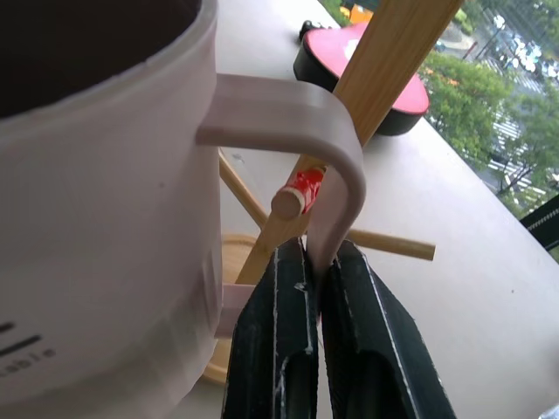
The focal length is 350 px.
> i need the depth for the loop handle at 307,140
Measure in cm. Format: JSON
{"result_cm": 6.1}
> i need the depth for the red-banded peg at 297,195
Measure in cm. Format: JSON
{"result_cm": 13.3}
> i need the depth for pixel 114,393
Measure in cm. Format: JSON
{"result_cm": 8.9}
> i need the depth for pixel 74,115
Measure in cm. Format: JSON
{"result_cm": 4.8}
> i need the depth for pixel 526,236
Measure in cm. Format: JSON
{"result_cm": 46.3}
